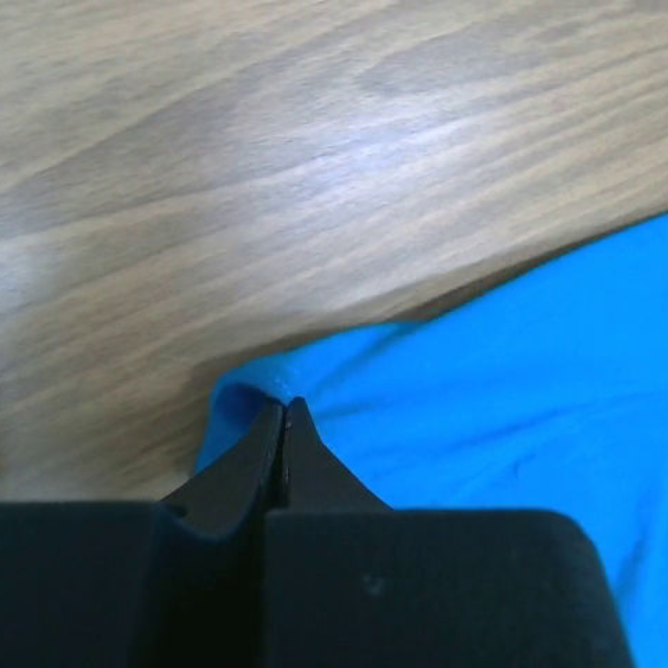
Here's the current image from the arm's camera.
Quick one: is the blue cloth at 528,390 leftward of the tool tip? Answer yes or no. no
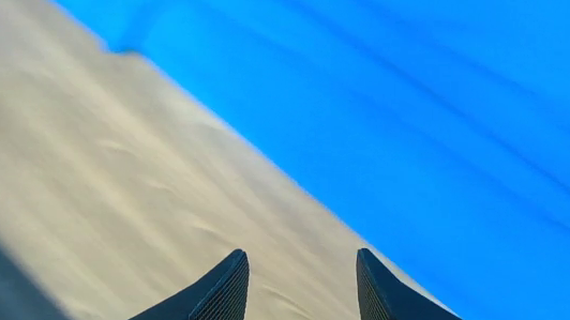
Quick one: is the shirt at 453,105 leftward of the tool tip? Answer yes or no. no
